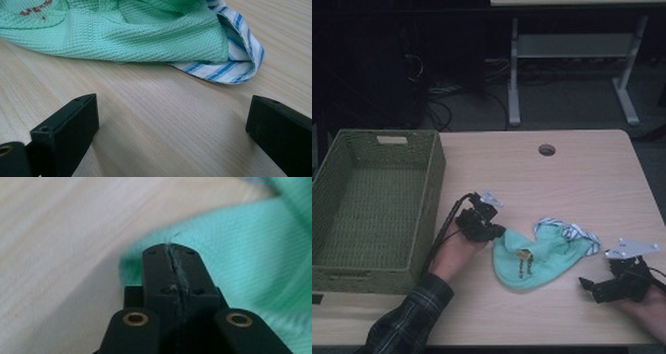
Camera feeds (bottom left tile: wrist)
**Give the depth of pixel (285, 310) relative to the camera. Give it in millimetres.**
127 mm

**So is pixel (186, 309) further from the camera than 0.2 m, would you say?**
no

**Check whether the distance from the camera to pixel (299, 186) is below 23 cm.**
yes

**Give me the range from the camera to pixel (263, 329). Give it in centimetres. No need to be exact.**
7 cm

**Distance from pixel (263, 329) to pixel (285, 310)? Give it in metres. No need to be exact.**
0.06 m

